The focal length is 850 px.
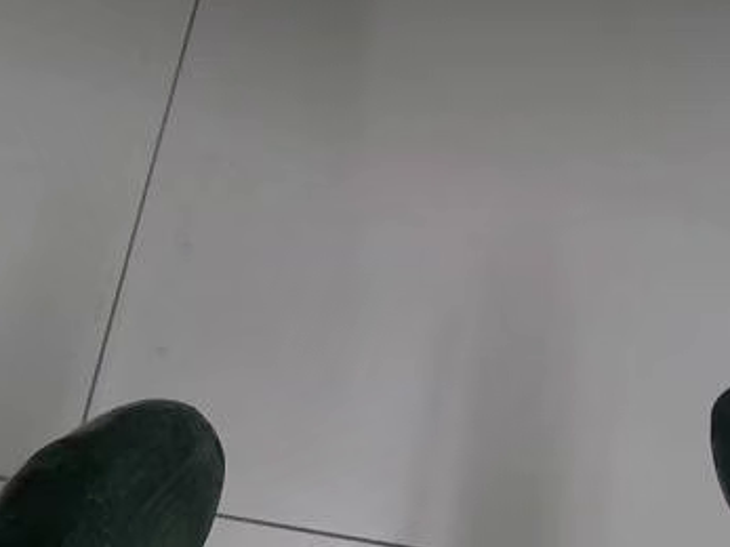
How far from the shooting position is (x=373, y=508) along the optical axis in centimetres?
65.7

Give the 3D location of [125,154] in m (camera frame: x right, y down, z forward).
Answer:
(-0.217, -0.107, 0.790)

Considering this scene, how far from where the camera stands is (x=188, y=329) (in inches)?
28.45

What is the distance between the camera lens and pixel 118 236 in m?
0.758

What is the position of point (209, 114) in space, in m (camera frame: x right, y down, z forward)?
(-0.144, -0.146, 0.807)

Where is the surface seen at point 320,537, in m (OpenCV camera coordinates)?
(-0.035, 0.210, 0.667)

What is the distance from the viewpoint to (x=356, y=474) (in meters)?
0.668

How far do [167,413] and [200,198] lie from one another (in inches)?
27.48

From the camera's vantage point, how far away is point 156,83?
81.9 cm

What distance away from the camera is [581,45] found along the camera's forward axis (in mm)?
848

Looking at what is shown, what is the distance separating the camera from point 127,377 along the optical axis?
2.313 feet

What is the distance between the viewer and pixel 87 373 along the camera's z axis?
27.83 inches

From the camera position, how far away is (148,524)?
0.077 meters
